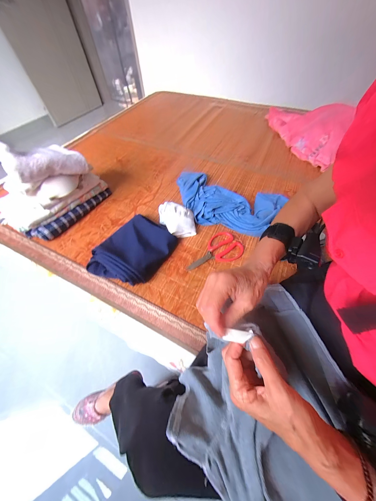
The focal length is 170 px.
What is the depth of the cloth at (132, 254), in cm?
49.5
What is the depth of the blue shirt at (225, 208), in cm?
62.2
